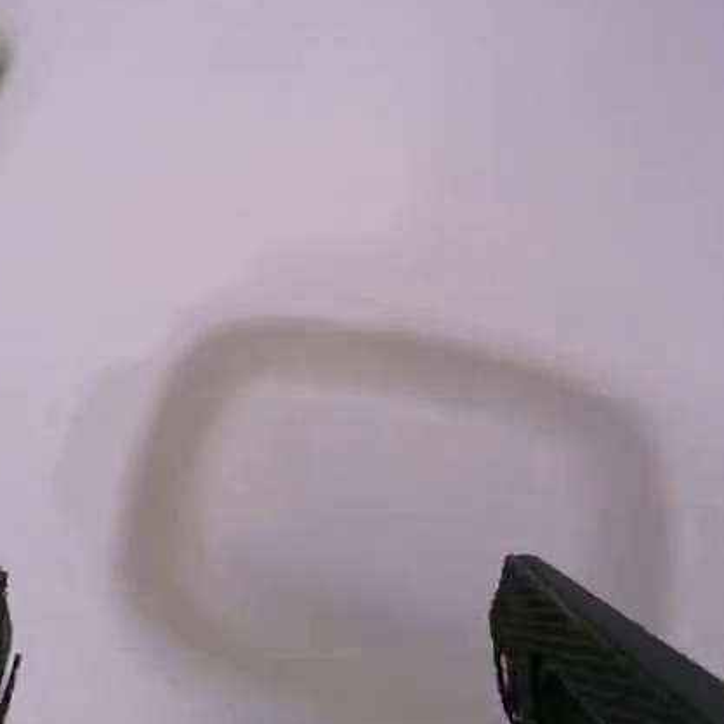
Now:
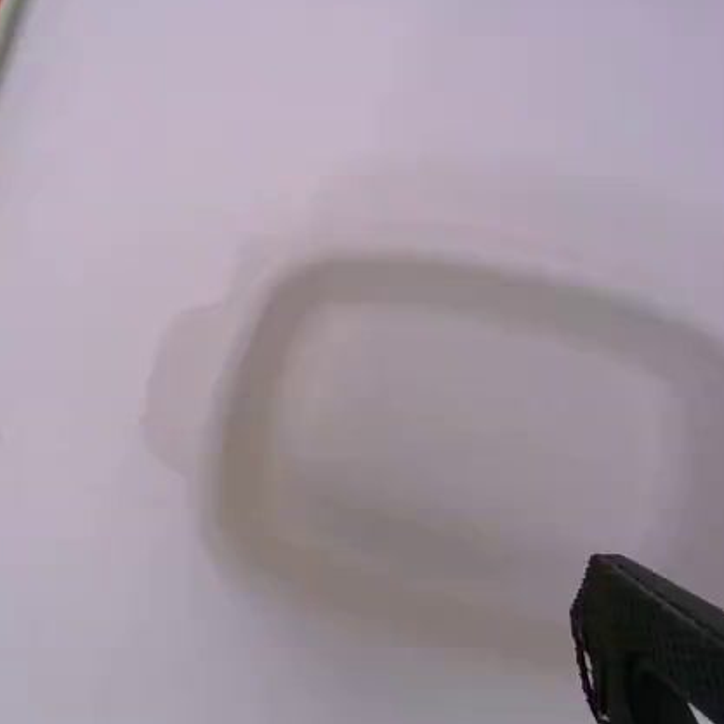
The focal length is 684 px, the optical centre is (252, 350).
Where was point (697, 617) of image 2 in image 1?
on the gripper
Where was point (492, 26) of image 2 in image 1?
[405, 134]
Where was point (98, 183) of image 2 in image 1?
[38, 263]
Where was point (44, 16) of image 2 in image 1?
[2, 120]
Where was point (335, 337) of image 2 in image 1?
[258, 408]
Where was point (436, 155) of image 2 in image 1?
[356, 242]
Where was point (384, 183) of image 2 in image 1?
[307, 266]
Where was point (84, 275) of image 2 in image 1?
[17, 348]
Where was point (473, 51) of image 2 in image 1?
[388, 153]
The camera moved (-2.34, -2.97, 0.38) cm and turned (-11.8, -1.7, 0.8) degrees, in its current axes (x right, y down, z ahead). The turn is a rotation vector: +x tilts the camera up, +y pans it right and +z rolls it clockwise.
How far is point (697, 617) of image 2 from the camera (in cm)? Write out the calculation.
In image 1: it moves with the camera, so can't triangulate
Estimated depth ≈ 7.2 cm
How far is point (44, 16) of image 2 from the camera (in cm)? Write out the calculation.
In image 1: (2, 120)
Lens distortion: small
With the camera's turn undone = (2, 120) rotated by (11.8, 1.7, -0.8) degrees = (-3, -43)
Shift in y = -43 - 16 = -59 px
Pixels from centre = -43 - 350 = -393 px
Depth = (focal length × move down - pixels from centre × move ahead) / shift = (684 × (-2.97) - (-393) × 0.38) / (-59) = (-2031.48 - (-149.34)) / (-59) = -1882.14 / (-59) = 31.9 cm
